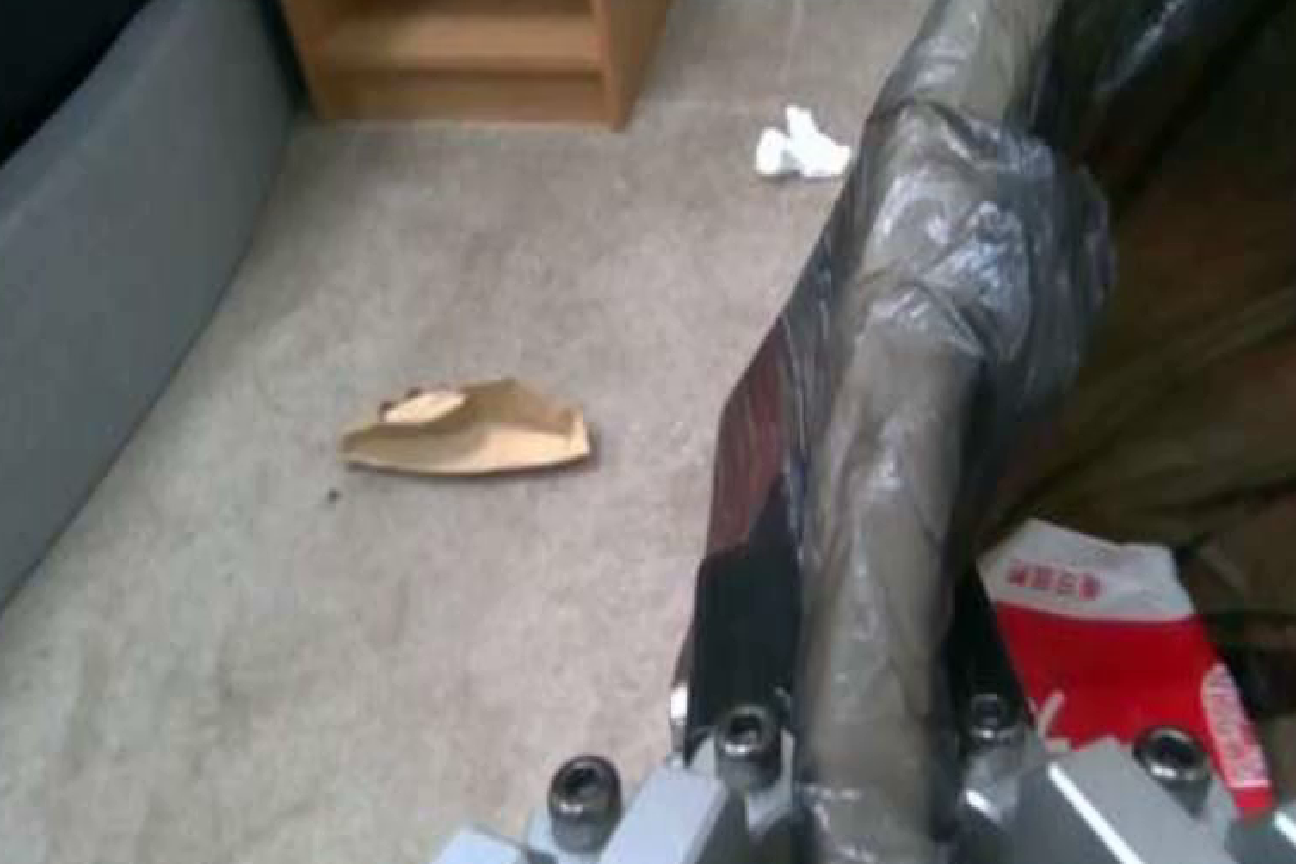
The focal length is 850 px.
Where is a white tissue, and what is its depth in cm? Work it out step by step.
Position in the image: (802, 152)
Opposite edges: (768, 128), (822, 178)
Apparent span = √((822 − 768)² + (178 − 128)²) = 74 px
Actual span ≈ 8.9 cm
Depth = focal length × actual span / apparent span = 850 × 8.9 / 74 = 102.2 cm
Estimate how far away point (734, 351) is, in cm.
82.4
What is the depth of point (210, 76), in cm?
89.7
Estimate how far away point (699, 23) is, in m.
1.188
